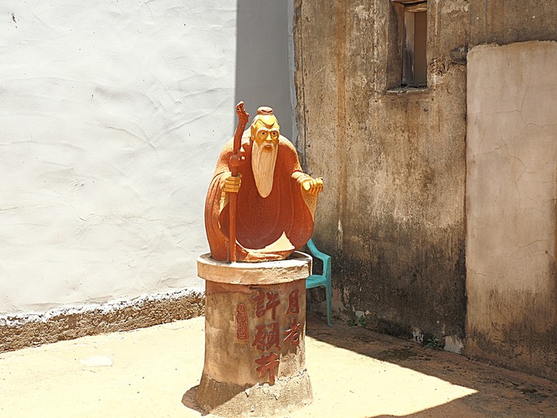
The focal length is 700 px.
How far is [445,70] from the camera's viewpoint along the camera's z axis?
6.00 m

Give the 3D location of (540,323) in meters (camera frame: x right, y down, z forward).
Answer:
(2.03, 0.89, 5.40)

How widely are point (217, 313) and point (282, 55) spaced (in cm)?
370

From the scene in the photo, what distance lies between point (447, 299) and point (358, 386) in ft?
4.18

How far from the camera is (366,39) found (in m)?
6.65

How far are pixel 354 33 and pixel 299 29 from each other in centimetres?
86

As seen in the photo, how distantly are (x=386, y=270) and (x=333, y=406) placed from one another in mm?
1982

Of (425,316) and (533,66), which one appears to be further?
(425,316)

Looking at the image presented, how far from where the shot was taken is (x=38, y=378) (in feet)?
18.2

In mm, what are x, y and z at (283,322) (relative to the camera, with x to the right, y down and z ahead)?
(34, 776, 4770)

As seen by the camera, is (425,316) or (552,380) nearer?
(552,380)

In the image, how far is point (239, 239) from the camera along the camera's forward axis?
16.2ft

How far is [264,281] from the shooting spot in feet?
15.2

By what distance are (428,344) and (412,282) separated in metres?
0.57

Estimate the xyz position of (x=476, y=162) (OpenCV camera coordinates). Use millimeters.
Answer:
(1641, -388, 5781)

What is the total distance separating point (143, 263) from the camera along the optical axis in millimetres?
6836

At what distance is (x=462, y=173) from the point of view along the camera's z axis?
592cm

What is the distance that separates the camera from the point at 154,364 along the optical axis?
5.88 meters

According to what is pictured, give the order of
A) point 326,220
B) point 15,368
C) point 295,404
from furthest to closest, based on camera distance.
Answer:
point 326,220
point 15,368
point 295,404

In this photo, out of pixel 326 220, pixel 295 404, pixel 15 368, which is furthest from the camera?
pixel 326 220

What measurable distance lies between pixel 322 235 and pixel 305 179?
2.41 m

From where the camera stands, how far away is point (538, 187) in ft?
17.5

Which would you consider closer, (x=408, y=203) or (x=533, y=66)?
(x=533, y=66)
